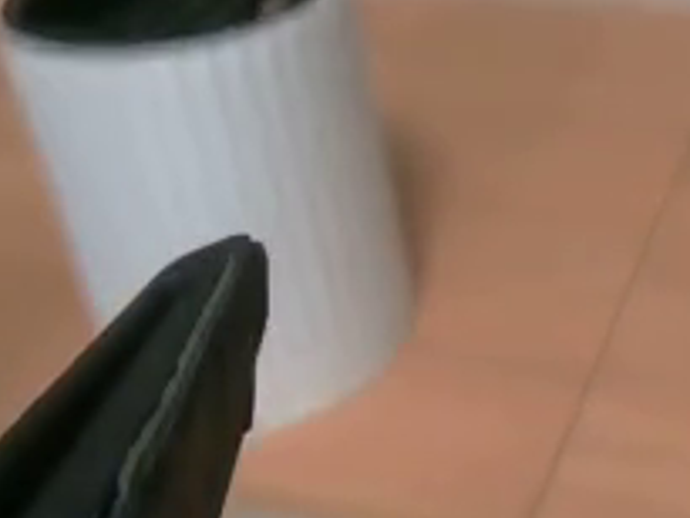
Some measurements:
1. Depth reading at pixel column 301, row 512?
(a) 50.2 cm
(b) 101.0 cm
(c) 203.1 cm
(a)
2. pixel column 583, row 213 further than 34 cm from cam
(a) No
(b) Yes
(b)
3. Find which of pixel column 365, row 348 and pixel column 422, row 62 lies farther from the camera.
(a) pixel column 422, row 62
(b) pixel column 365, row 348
(a)
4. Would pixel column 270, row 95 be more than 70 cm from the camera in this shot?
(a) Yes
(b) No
(b)
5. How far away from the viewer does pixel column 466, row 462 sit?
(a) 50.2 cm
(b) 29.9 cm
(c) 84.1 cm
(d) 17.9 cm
(a)
